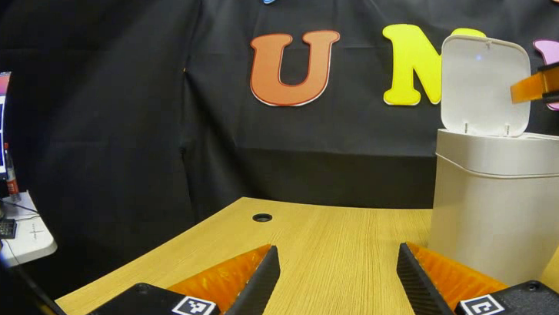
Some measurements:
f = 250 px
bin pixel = (507, 204)
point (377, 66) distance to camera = 583 mm.
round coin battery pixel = No round coin battery in view.
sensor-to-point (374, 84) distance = 594 mm.
